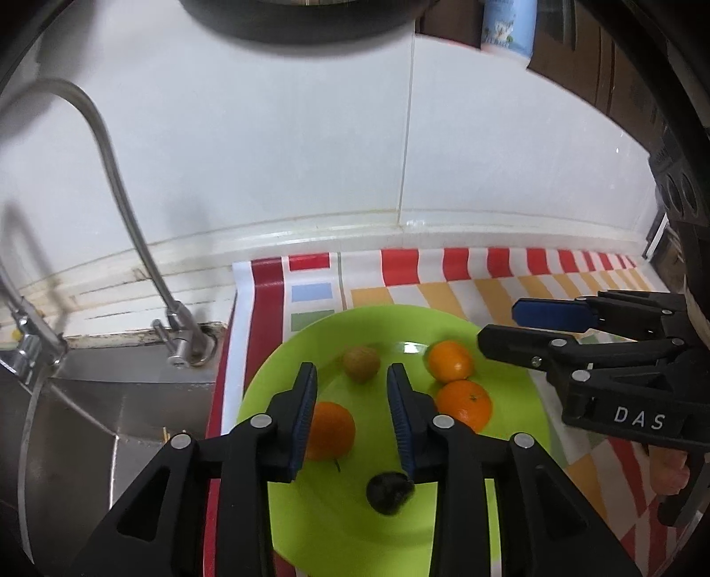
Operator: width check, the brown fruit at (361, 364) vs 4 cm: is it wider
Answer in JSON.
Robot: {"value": false}
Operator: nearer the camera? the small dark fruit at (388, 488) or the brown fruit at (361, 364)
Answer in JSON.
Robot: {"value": "small dark fruit"}
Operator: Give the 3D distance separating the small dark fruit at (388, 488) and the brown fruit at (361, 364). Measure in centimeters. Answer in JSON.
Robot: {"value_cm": 9.0}
